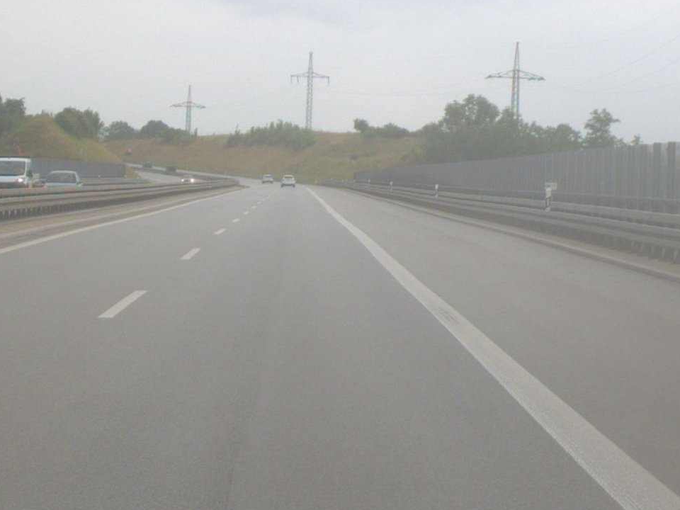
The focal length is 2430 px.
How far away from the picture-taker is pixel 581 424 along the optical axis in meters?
14.6

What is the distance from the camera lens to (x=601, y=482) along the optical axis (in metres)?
12.0

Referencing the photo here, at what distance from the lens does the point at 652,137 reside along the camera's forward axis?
55.7 metres

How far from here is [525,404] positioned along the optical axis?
15770 millimetres
